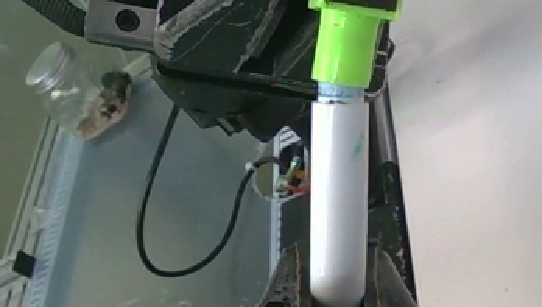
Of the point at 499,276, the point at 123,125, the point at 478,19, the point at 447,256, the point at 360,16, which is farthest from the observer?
the point at 123,125

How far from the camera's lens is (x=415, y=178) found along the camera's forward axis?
54.4 centimetres

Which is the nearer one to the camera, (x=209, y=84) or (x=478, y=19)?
(x=209, y=84)

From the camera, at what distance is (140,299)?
2.249ft

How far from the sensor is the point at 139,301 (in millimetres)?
686

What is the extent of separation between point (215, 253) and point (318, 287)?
545mm

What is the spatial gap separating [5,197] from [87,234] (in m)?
1.055

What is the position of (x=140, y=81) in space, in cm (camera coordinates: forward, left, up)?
(96.2, 17.6, 9.8)

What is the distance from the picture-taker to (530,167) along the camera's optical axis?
1.563ft

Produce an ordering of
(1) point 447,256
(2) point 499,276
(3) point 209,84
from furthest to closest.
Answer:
(1) point 447,256
(2) point 499,276
(3) point 209,84

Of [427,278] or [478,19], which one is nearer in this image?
[427,278]

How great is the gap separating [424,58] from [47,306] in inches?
19.97

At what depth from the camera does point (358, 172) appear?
0.337 feet

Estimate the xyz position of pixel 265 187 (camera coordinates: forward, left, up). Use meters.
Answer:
(0.657, 0.003, -0.034)

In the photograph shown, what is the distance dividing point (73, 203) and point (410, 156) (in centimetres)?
49.9

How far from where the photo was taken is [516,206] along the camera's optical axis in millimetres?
466

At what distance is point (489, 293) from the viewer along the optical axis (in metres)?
0.442

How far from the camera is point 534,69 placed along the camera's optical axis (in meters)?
0.526

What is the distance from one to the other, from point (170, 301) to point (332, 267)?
0.573 m

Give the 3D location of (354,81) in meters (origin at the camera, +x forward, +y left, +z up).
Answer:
(0.101, -0.013, 0.011)

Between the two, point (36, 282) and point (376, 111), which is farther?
point (36, 282)

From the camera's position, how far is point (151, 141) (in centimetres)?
85.3

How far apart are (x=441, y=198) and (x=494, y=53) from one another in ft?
0.473
